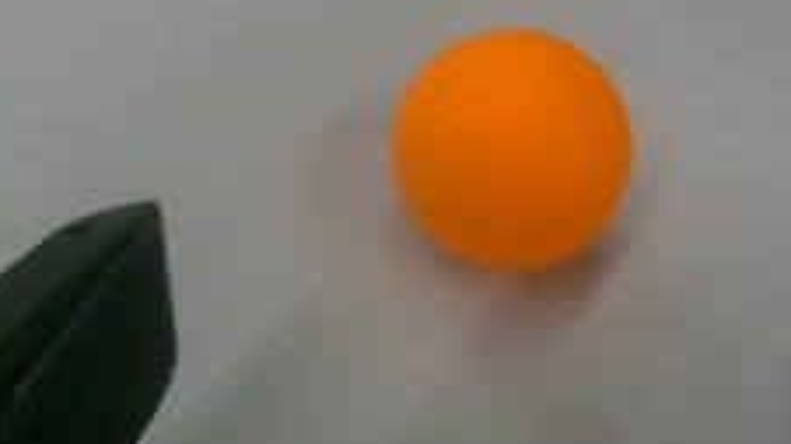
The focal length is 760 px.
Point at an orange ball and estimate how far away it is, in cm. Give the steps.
Pixel: (509, 145)
Edge pixels: (393, 148), (631, 148)
Size in pixels = 631 - 393 = 238 px
True size ~ 3.7 cm
Distance from the camera = focal length * true size / size in pixels = 760 * 3.7 / 238 = 11.8 cm
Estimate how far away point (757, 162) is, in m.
0.159
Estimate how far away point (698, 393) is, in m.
0.127
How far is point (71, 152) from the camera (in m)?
0.143
